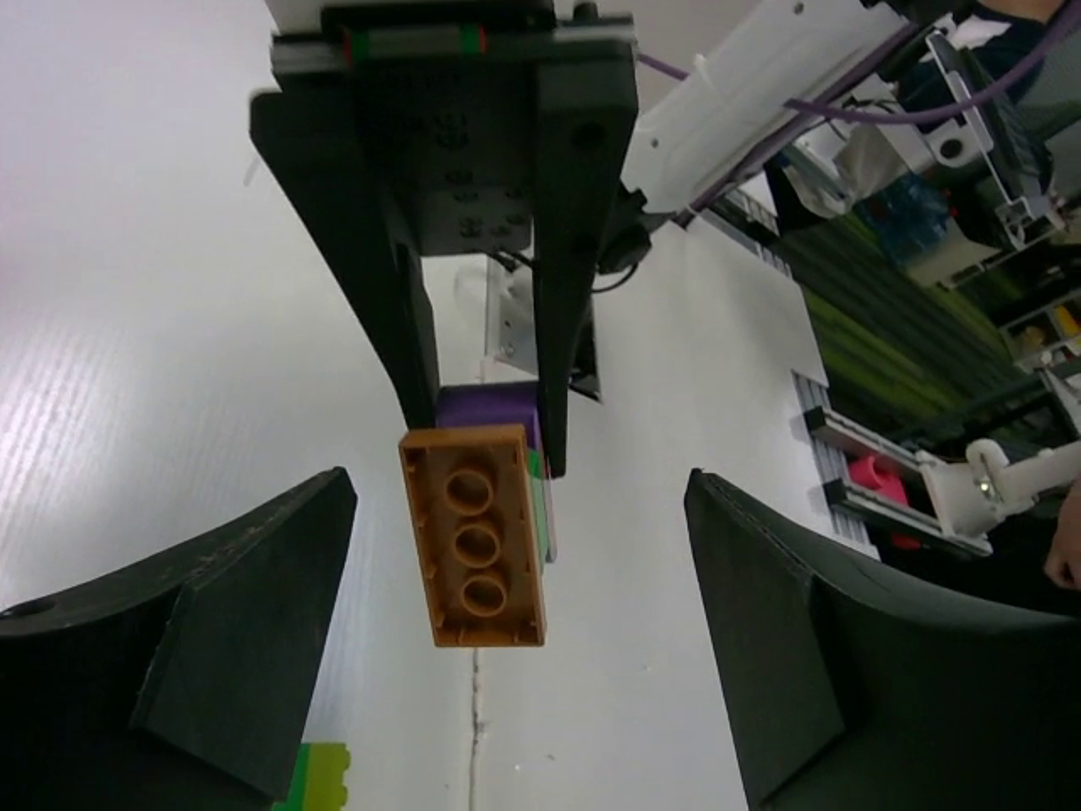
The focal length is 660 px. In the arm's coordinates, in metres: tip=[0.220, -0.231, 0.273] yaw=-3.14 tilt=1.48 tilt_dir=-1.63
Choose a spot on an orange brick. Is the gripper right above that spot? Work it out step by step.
Orange brick: pixel (477, 538)
Where the gripper would land: (430, 549)
Offset right in the picture: about 0.011 m
Offset up in the picture: about 0.004 m
Picture right, in the arm's axes = (cos(yaw), sin(yaw)) = (cos(-3.14), sin(-3.14)) = (-1.000, -0.002)
Picture up, in the arm's axes = (-sin(yaw), cos(yaw)) = (0.002, -1.000)
Move = offset right * picture right + offset up * picture up = 0.011 * (-1.000, -0.002) + 0.004 * (0.002, -1.000) = (-0.011, -0.004) m
Target = tip + move = (0.220, -0.231) + (-0.011, -0.004) = (0.209, -0.235) m
Distance to move = sqrt((-0.011)^2 + (-0.004)^2) = 0.012 m
Lined up (within 0.02 m)? 0.012 < 0.02, so yes
